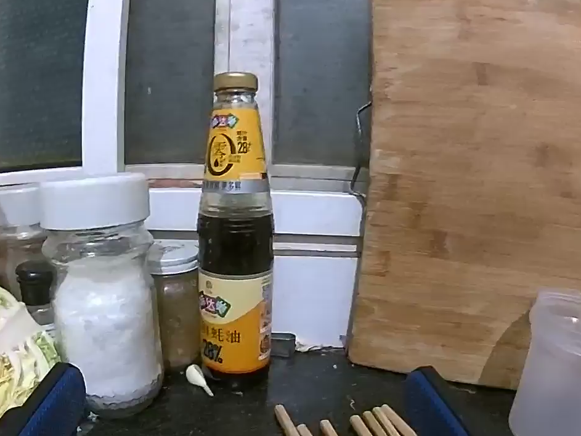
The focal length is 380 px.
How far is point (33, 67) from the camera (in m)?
0.370
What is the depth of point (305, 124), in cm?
36.1
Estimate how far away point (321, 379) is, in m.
0.313
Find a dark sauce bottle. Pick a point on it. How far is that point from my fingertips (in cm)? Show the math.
Where the fingertips would meet: at (239, 355), depth ≈ 13.1 cm
Dark sauce bottle: at (235, 211), depth ≈ 26.4 cm
Forward = object depth - fingertip depth = 26.4 - 13.1 = 13.3 cm
Right of the fingertips ≈ -0.3 cm
Down from the fingertips ≈ -6.6 cm
Straight-line distance = sqrt(forward^2 + right^2 + down^2) = sqrt(13.3^2 + (-0.3)^2 + (-6.6)^2) = 14.9 cm
